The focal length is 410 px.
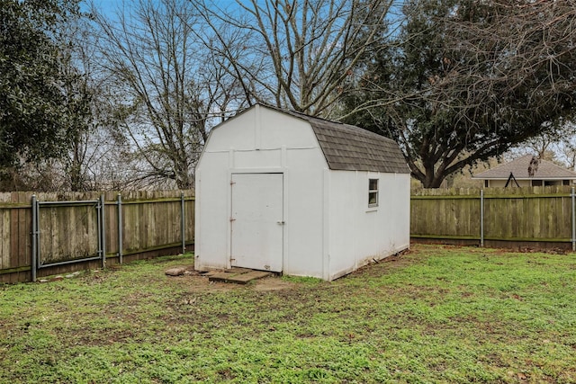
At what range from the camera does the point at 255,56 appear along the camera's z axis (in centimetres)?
1552

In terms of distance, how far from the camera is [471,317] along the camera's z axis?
4.87 m

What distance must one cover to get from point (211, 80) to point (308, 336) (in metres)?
12.2

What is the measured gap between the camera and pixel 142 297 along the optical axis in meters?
5.93

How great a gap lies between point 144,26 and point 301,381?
542 inches

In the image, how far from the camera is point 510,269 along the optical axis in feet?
25.5

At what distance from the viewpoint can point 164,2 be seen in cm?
1394

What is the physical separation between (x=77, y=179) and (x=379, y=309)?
31.9ft

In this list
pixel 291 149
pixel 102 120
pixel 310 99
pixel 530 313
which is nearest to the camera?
pixel 530 313

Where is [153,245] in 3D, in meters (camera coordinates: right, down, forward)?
(-3.01, 1.19, 9.27)

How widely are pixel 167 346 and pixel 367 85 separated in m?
14.5

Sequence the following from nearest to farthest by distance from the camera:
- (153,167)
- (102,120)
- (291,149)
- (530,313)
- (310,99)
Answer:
(530,313)
(291,149)
(102,120)
(153,167)
(310,99)

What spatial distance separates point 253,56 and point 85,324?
41.6 ft

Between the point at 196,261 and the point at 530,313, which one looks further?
the point at 196,261

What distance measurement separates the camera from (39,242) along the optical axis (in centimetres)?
698

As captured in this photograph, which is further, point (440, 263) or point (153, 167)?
point (153, 167)

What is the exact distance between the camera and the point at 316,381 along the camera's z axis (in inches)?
129

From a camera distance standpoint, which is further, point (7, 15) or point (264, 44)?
point (264, 44)

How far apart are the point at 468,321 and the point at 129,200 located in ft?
22.2

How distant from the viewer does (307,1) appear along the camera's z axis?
48.3ft

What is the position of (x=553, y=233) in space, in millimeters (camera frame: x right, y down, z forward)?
(6580, 1028, 10273)

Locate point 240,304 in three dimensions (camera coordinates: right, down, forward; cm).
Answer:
(-63, 150, 551)

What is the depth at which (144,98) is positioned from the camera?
13.8 metres
